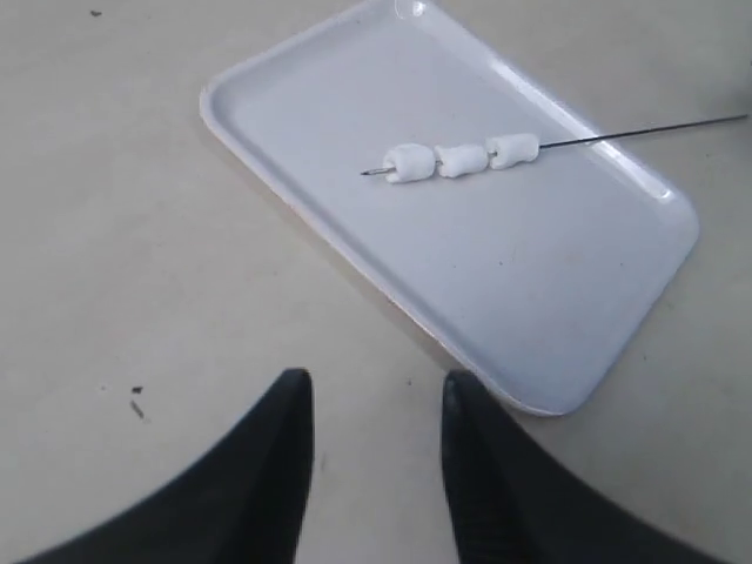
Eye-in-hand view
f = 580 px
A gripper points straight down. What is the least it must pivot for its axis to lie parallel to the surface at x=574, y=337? 89°.
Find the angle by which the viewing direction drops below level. 59°.
